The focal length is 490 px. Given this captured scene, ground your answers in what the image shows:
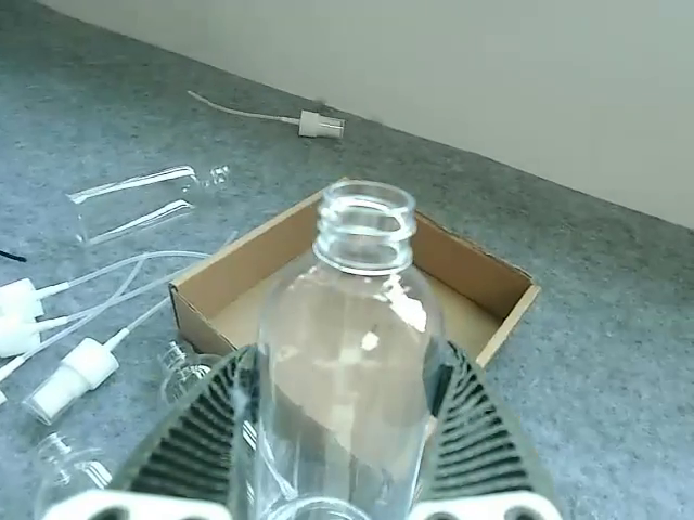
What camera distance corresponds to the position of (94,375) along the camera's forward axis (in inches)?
9.72

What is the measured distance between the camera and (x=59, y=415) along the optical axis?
0.242 meters

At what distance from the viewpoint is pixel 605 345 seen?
32.4 centimetres

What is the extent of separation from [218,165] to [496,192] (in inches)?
9.50

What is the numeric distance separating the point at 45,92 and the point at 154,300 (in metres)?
0.289

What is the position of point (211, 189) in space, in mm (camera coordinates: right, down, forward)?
(-117, -57, 387)

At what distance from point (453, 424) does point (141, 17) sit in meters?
0.600

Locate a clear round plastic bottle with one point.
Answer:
[354, 294]

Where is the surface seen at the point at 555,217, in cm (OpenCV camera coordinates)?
(16.8, -3.7, 41.9)

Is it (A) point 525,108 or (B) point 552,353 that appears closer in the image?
(B) point 552,353

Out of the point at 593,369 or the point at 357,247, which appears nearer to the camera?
the point at 357,247

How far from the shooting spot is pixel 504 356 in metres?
0.306

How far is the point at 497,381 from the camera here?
293 millimetres

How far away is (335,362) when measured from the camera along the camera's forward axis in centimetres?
10.3

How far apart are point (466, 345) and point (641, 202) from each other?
0.820 ft

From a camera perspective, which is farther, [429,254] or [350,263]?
[429,254]

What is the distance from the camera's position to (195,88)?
49.6cm

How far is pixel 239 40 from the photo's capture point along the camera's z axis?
51.2cm
